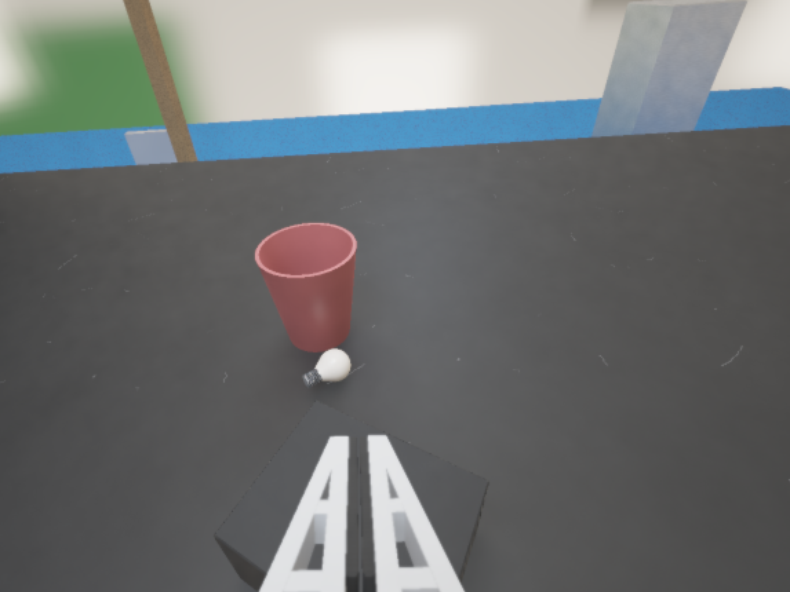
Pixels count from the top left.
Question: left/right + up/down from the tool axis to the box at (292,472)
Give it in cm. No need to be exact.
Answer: left: 3 cm and down: 8 cm

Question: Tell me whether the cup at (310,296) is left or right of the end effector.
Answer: left

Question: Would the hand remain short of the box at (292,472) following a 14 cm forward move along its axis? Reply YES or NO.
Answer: NO

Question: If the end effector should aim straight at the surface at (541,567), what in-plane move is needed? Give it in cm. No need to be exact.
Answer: right: 10 cm and down: 14 cm

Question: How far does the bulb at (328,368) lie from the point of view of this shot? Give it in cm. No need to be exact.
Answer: 32 cm

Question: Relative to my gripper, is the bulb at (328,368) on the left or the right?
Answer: left

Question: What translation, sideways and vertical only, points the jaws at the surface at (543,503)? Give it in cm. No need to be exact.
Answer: right: 12 cm and down: 12 cm

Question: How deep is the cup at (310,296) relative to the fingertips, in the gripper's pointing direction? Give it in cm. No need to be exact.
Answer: 21 cm

